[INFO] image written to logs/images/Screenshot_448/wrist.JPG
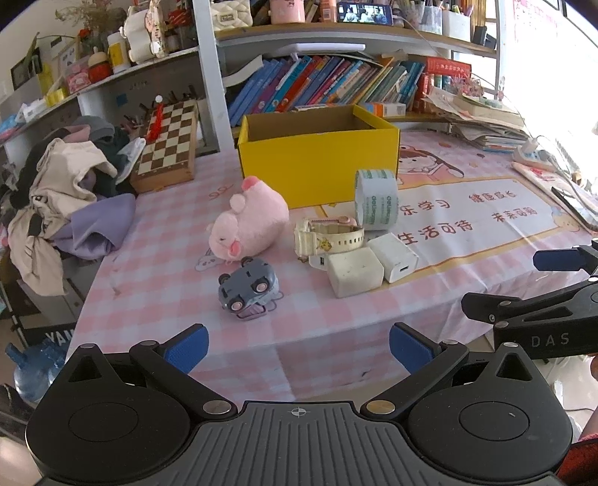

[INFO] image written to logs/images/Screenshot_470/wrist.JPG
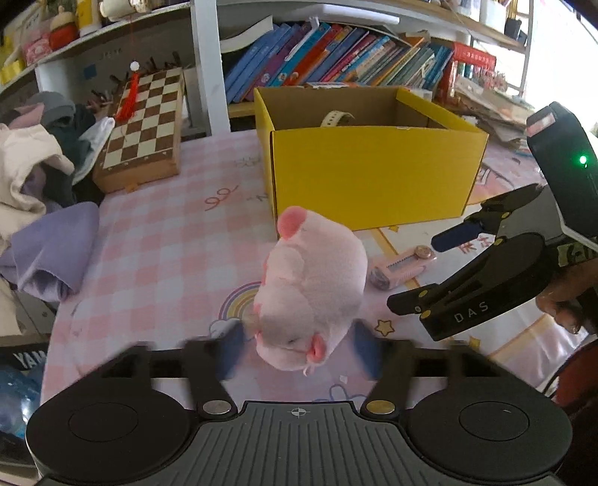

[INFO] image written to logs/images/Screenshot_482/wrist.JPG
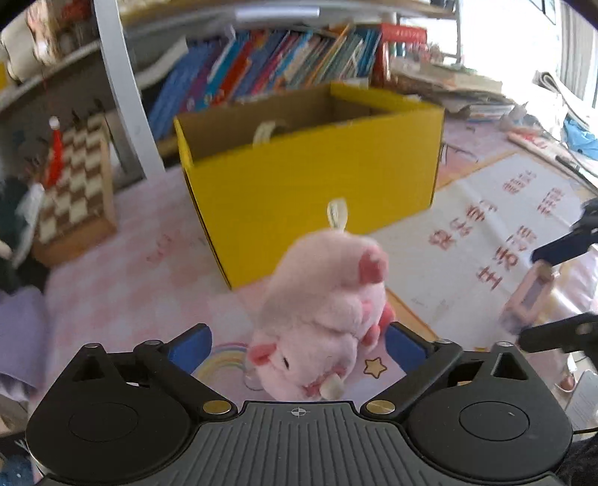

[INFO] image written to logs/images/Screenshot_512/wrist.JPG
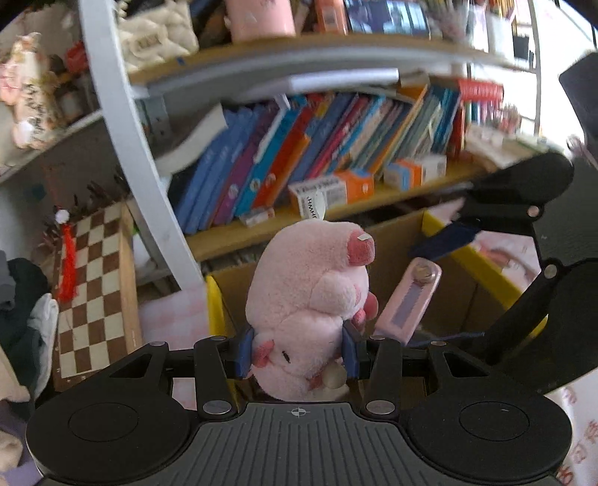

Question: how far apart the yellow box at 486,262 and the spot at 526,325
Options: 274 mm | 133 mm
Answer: 133 mm

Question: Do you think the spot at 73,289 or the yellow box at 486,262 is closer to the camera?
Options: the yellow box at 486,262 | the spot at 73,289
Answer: the yellow box at 486,262

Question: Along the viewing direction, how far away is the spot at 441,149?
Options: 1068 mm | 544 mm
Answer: 544 mm

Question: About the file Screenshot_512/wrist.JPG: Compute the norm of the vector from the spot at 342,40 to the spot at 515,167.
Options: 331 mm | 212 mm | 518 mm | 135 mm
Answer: 331 mm

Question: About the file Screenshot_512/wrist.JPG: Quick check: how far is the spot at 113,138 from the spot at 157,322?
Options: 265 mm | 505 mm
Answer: 265 mm

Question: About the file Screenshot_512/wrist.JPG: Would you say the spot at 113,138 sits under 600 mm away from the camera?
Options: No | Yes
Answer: Yes

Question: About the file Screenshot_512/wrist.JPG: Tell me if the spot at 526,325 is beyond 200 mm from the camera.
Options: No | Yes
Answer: No

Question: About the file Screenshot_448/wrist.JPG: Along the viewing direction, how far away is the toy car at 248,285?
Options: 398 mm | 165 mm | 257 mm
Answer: 257 mm

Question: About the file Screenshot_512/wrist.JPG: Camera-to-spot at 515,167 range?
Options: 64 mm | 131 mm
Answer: 131 mm

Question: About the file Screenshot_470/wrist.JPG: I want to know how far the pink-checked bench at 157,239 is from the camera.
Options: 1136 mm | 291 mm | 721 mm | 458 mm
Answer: 291 mm

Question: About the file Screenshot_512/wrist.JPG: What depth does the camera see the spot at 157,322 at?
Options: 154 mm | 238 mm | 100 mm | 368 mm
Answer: 368 mm

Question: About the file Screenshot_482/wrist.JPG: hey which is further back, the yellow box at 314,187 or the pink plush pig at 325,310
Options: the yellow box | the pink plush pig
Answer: the yellow box

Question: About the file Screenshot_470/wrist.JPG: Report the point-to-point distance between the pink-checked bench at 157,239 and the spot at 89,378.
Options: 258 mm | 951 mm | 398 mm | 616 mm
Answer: 258 mm

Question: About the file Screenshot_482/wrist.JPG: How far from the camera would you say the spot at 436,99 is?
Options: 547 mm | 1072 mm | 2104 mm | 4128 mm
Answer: 547 mm

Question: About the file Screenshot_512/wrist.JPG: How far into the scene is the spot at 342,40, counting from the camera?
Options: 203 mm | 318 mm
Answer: 318 mm

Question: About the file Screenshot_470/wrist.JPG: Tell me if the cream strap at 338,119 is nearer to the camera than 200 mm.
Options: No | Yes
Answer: No

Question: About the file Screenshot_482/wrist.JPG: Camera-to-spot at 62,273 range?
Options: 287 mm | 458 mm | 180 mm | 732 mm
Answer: 287 mm

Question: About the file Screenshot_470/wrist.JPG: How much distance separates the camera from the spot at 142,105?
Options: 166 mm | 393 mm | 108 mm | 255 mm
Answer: 393 mm

